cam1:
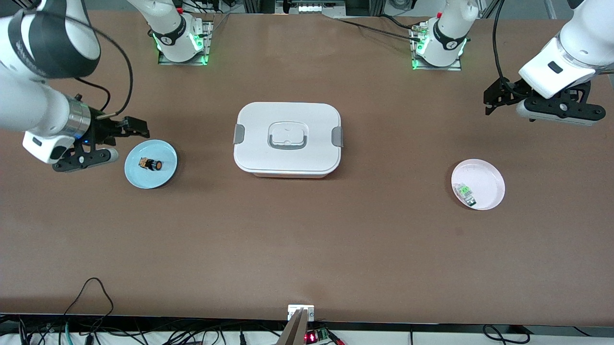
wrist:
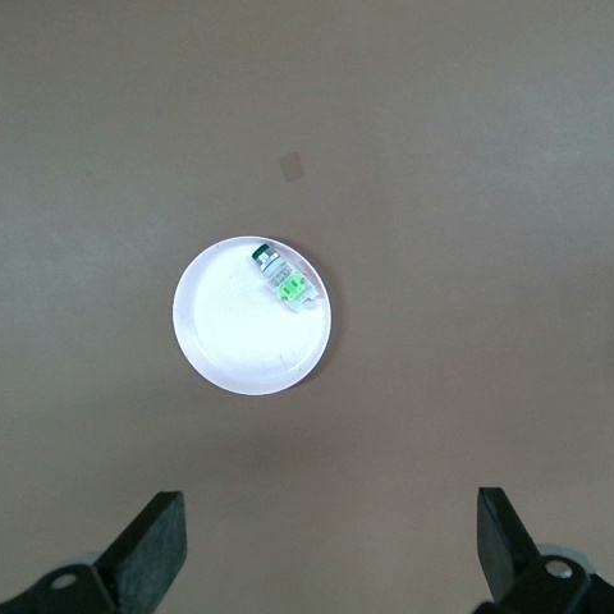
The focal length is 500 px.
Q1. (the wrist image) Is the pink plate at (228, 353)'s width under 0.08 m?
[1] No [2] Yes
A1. [1] No

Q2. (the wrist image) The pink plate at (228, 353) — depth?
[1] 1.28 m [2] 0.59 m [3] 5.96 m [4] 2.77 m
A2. [2] 0.59 m

